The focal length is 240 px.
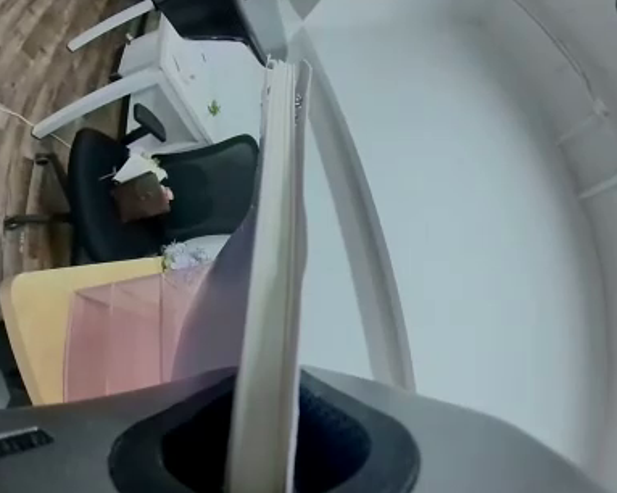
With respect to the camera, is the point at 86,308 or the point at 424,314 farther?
the point at 424,314

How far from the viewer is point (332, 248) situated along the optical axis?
1258mm

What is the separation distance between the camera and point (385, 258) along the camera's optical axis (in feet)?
3.833

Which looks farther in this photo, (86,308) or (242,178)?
(242,178)

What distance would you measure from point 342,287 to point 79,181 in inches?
47.47

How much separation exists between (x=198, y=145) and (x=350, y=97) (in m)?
0.908

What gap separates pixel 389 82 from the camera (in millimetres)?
1316

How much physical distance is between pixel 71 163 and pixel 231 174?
2.377 feet

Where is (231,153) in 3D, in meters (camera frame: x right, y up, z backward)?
(-0.393, 0.486, -1.169)

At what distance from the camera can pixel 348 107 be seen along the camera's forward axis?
126.2cm

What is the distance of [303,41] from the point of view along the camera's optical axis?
4.759 feet

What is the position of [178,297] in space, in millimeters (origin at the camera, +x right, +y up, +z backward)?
(-155, -62, -261)

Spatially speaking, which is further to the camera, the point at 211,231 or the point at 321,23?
the point at 321,23

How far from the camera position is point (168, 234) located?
1034mm

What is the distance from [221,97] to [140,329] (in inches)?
64.79

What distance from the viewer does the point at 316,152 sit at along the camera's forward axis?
1.358 m

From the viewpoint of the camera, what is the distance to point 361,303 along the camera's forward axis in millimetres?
1216

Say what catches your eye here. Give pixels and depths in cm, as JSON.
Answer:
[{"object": "organizer", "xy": [132, 329], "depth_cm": 24.3}]
